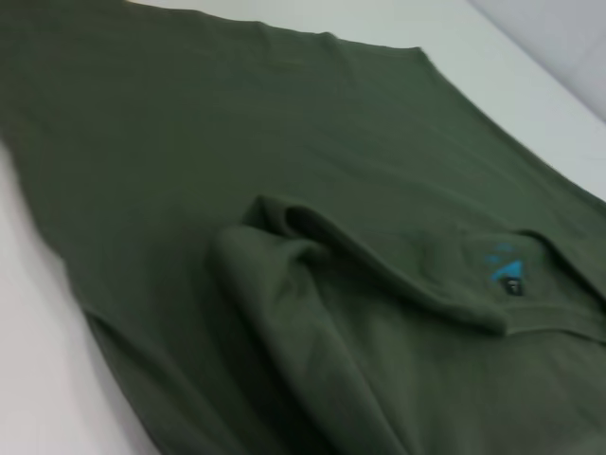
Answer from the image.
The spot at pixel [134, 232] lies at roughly 0.28 m from the camera.
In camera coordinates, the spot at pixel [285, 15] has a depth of 0.59 m.
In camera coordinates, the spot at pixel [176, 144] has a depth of 0.34 m.
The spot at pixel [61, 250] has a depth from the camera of 0.25 m.
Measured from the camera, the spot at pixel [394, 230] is 0.38 m away.
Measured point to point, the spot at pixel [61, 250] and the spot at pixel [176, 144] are 0.11 m apart.
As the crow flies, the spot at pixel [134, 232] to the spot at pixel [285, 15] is 0.38 m.
